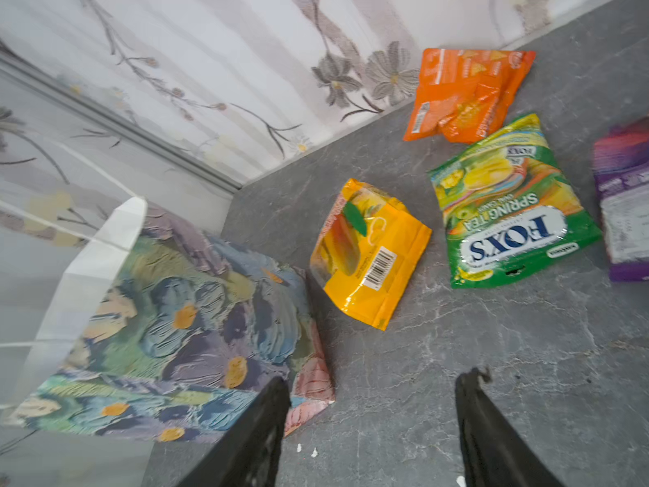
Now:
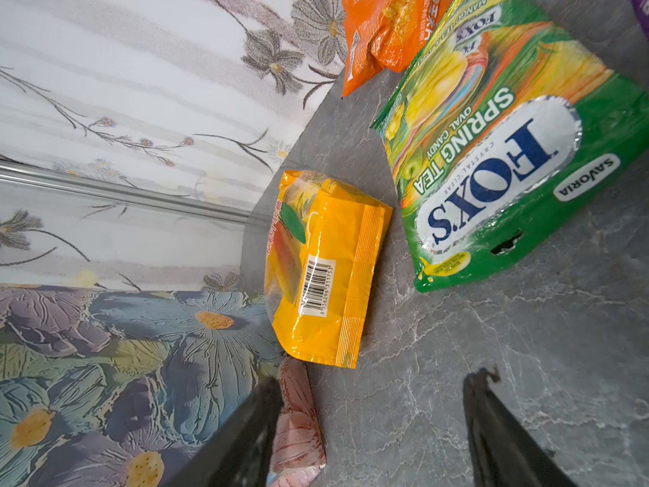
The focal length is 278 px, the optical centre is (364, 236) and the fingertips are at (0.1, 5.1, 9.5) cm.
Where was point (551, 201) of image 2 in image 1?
[544, 256]
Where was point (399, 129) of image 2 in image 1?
[456, 185]
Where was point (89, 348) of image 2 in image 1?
[215, 270]
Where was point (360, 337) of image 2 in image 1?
[392, 310]
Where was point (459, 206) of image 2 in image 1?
[494, 245]
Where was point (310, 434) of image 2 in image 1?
[327, 377]
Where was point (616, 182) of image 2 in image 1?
[572, 255]
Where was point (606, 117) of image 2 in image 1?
[577, 226]
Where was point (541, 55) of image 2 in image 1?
[553, 185]
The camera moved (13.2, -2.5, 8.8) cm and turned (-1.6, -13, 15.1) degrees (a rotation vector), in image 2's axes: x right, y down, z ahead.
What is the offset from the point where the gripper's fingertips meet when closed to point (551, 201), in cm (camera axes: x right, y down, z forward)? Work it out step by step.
In image 1: (544, 256)
Lens distortion: small
With the camera's turn undone = (544, 256) rotated by (1.6, 13, -15.1) degrees = (648, 185)
Shift in x = 648 - 551 = 97 px
Pixels from centre = 648 - 364 = 284 px
Depth = (focal length × move right - pixels from centre × move ahead) / shift = (278 × 13.2 - 284 × 8.8) / 97 = (3669.6 - 2499.2) / 97 = 1170.4 / 97 = 12.1 cm
Right of the camera = (x - centre x) × depth / focal length = (551 - 364) × 12.1 / 278 = 8.1 cm
Down from the camera = (y - centre y) × depth / focal length = (201 - 236) × 12.1 / 278 = -1.5 cm
Offset = (right, down, depth) - fingertips = (8.1, -1.5, 12.1) - (0.1, 5.1, 9.5) = (8.0, -6.6, 2.6) cm
Would the fingertips close on that exact spot? no
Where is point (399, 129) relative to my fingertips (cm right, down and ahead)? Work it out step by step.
In image 1: (456, 185)
Lens distortion: small
With the camera's turn undone = (456, 185) rotated by (1.6, 13, -15.1) degrees = (513, 138)
Shift in x = 513 - 399 = 114 px
Pixels from centre = 513 - 364 = 149 px
Depth = (focal length × move right - pixels from centre × move ahead) / shift = (278 × 13.2 - 149 × 8.8) / 114 = (3669.6 - 1311.2) / 114 = 2358.4 / 114 = 20.7 cm
Right of the camera ≈ 2.6 cm
Down from the camera ≈ -7.4 cm
Offset = (right, down, depth) - fingertips = (2.6, -7.4, 20.7) - (0.1, 5.1, 9.5) = (2.5, -12.5, 11.2) cm
Would the fingertips close on that exact spot? no
